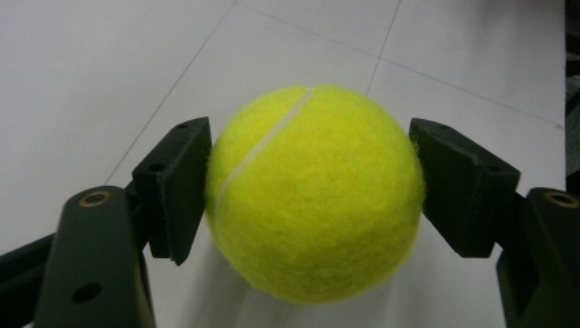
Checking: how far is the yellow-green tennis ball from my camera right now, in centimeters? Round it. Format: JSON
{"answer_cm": 8}
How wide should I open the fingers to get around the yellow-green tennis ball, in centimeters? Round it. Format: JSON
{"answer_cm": 7}
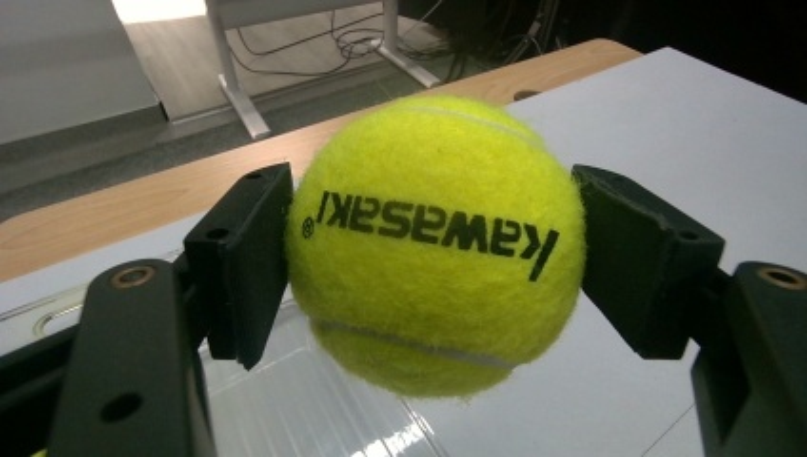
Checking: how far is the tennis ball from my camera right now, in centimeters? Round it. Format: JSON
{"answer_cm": 8}
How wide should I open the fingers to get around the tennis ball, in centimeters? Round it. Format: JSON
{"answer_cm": 7}
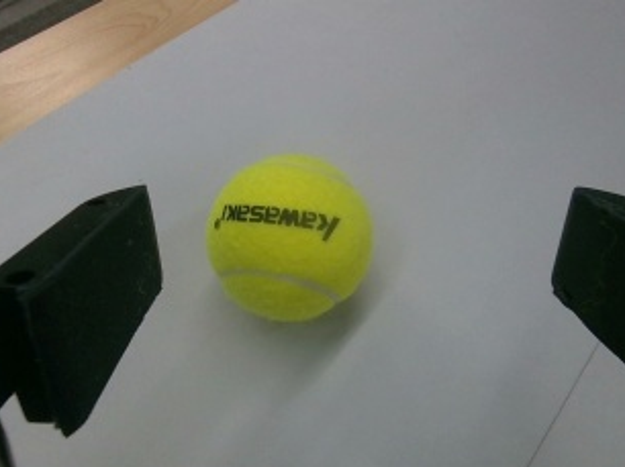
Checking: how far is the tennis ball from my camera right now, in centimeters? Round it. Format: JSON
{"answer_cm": 15}
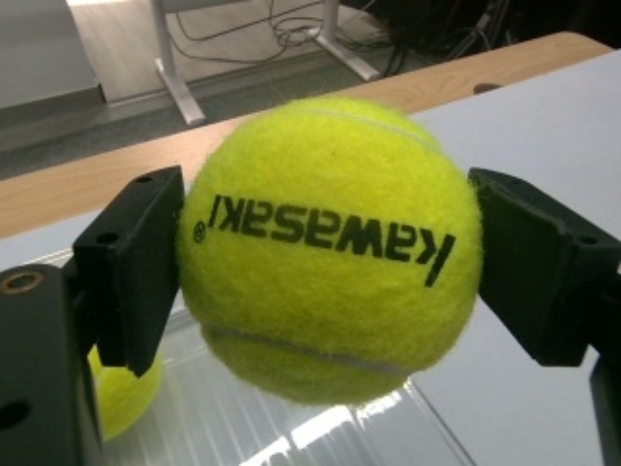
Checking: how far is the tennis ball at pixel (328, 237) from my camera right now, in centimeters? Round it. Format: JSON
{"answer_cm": 8}
